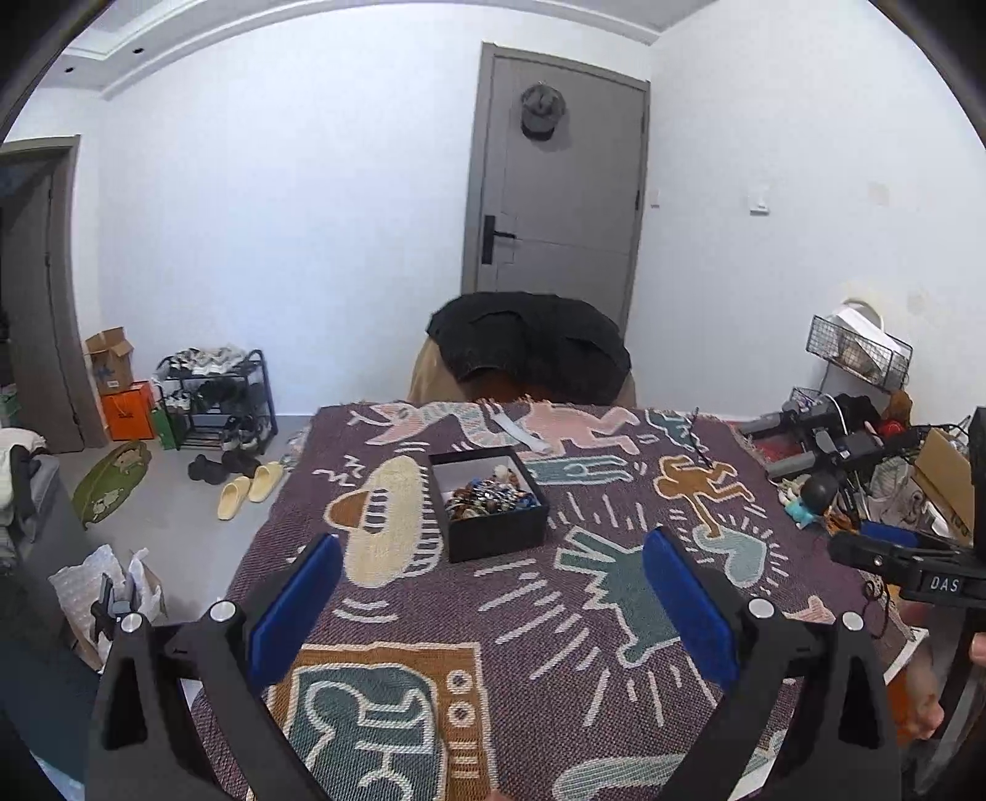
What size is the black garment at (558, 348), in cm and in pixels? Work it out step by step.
True size ≈ 48.0 cm
Opposite edges: (429, 322), (630, 363)
Size in the image = √((630 − 429)² + (363 − 322)²) = 205 px
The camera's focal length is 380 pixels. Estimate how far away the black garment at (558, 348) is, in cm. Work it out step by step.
Depth = focal length × true size / size in the image = 380 × 48.0 / 205 = 89.0 cm
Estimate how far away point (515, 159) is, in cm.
145.9
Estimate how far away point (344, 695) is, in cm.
22.0
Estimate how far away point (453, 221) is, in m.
1.581
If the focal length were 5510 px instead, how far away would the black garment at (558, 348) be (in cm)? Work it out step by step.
Depth = focal length × true size / size in the image = 5510 × 48.0 / 205 = 1290.1 cm
